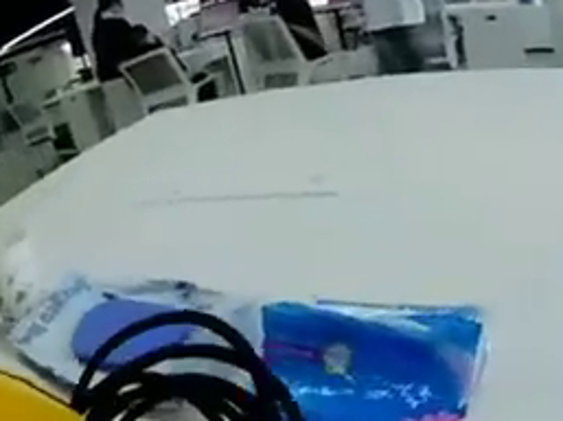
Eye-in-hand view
Prompt: Can you tell how far point (152, 53) is from the camera? [meters] Leave out the unit.
Response: 2.92

Prompt: Of point (511, 358) and point (25, 119), which is a longer way from the camera?
Response: point (25, 119)

Prompt: What's the distance to point (38, 325) from the camera position? [meters] Leave out the unit.
Response: 0.36

Prompt: Please report the distance between the lens and point (47, 154). [meters] Leave out the unit.
Response: 4.74

